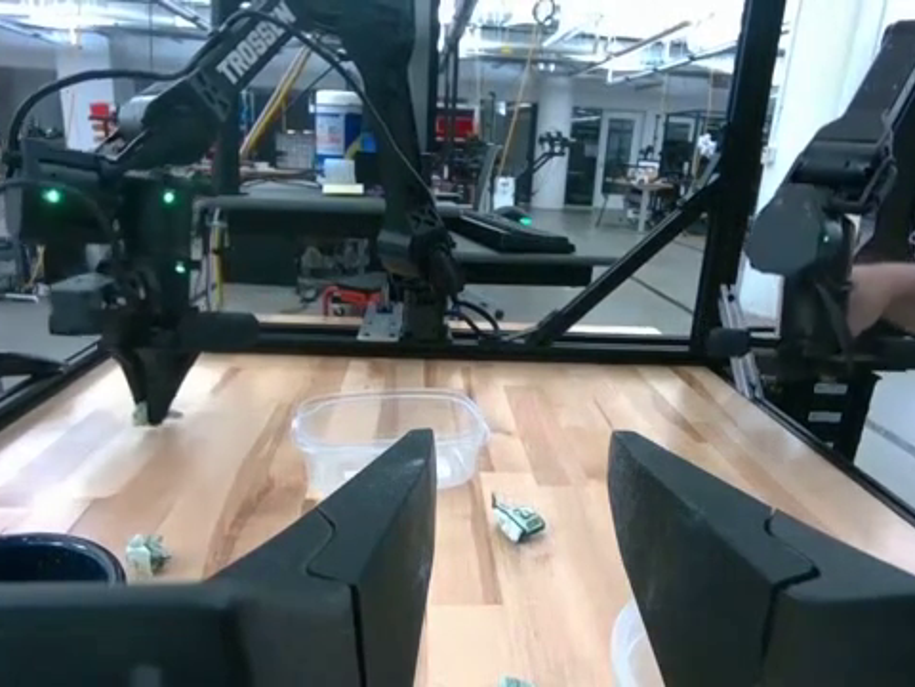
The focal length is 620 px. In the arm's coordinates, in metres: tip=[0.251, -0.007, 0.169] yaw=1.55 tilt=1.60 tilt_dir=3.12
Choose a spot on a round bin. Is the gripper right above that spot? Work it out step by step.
Round bin: at (20, 556)
Spot straight below the gripper: below the image
Error right in the image ≈ -0.201 m
Error up in the image ≈ 0.129 m
Image right, in the arm's axes = (cos(yaw), sin(yaw)) = (cos(1.55), sin(1.55)) = (0.021, 1.000)
Image up, in the arm's axes = (-sin(yaw), cos(yaw)) = (-1.000, 0.021)
Move = error right × image right + error up × image up = -0.201 × (0.021, 1.000) + 0.129 × (-1.000, 0.021) = (-0.133, -0.198) m
Goal = tip + move = (0.251, -0.007) + (-0.133, -0.198) = (0.118, -0.205) m
Length of the move = √((-0.133)² + (-0.198)²) = 0.239 m
Lined up (within 0.02 m)? 0.239 ≥ 0.02, so no
